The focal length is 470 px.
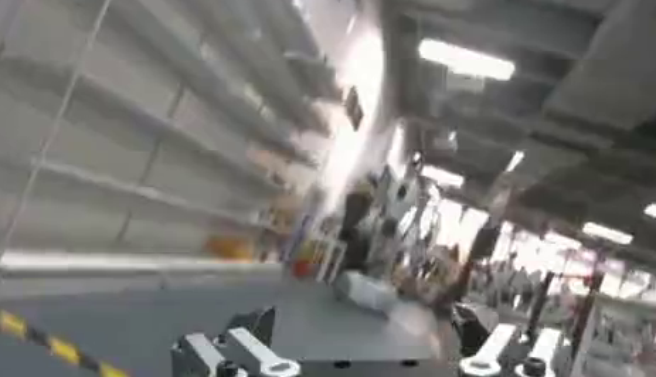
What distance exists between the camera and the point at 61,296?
163.9cm

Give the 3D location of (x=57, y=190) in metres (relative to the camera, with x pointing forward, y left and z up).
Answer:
(1.881, 1.066, -0.010)

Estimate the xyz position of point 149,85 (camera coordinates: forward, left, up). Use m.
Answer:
(2.211, 0.822, 0.471)

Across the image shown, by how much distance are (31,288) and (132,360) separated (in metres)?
0.486

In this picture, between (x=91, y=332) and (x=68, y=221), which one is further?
(x=68, y=221)

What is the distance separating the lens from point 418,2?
5.512m

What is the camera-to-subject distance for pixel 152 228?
2.579m

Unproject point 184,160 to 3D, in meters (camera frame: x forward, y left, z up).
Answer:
(2.680, 0.803, 0.153)

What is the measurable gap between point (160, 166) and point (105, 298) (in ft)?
2.841

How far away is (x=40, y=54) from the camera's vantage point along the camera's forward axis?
1.592 m

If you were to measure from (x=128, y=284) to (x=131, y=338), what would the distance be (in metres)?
0.580

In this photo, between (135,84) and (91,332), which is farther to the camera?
(135,84)

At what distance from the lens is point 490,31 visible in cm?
524.4

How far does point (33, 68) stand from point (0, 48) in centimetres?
12.7

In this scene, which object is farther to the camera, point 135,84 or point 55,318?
point 135,84

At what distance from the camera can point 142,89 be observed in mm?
2176

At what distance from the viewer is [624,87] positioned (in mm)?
4800

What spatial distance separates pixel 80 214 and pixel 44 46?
2.445ft

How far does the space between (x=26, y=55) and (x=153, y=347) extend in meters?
1.019

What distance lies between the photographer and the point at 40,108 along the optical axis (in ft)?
5.483

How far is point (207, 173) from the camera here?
2.968 m
